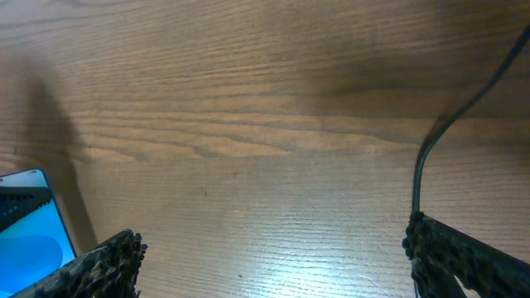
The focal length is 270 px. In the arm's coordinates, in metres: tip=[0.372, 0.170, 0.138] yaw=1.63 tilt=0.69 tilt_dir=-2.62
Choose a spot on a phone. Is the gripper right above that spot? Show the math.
Phone: at (37, 251)
Where the gripper would land: (320, 216)
Offset right in the image ≈ -0.282 m
Offset up in the image ≈ -0.041 m
Image right, in the arm's axes = (cos(yaw), sin(yaw)) = (cos(1.63), sin(1.63)) = (-0.059, 0.998)
Image up, in the arm's axes = (-sin(yaw), cos(yaw)) = (-0.998, -0.059)
Move = offset right * image right + offset up * image up = -0.282 * (-0.059, 0.998) + (-0.041) * (-0.998, -0.059) = (0.058, -0.279) m
New position = tip + move = (0.372, 0.170) + (0.058, -0.279) = (0.430, -0.109) m
Length of the move = sqrt(0.058^2 + (-0.279)^2) = 0.285 m
Lined up (within 0.02 m)? 0.285 >= 0.02, so no
